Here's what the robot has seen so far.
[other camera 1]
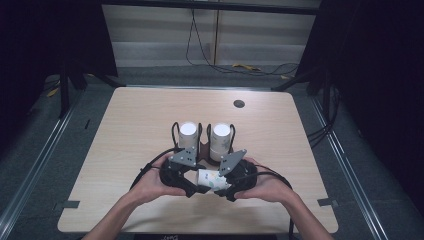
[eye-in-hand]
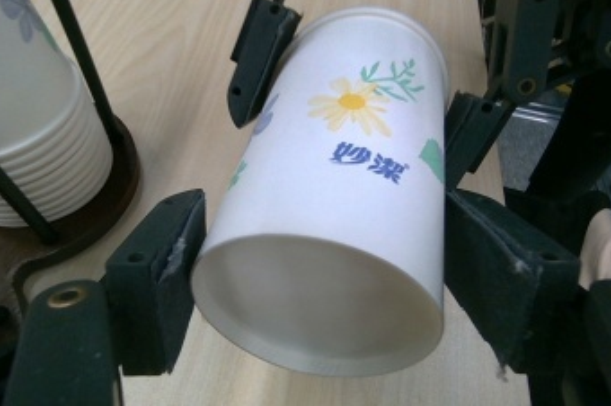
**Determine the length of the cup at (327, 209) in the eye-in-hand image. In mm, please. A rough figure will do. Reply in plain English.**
The real-world length of the cup at (327, 209) in the eye-in-hand image comes to approximately 101 millimetres.

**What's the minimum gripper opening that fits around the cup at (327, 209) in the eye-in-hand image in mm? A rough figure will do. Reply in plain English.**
The width of the cup at (327, 209) in the eye-in-hand image is 47 millimetres.

